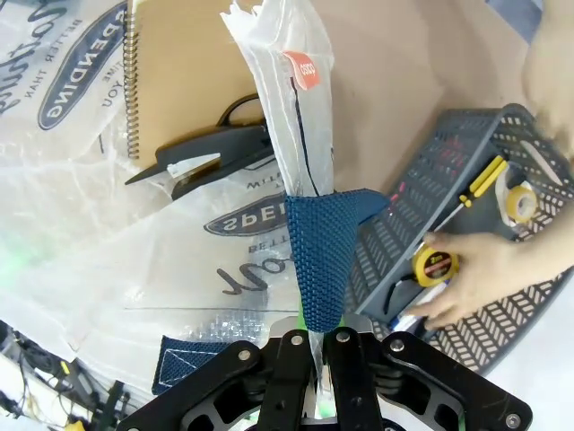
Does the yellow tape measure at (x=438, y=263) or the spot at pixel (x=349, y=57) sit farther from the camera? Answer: yellow tape measure at (x=438, y=263)
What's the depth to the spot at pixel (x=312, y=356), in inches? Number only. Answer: 3.8
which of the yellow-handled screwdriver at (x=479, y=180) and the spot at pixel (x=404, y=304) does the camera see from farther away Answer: spot at pixel (x=404, y=304)
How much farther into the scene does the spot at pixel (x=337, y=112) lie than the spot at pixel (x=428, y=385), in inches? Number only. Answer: 10.2
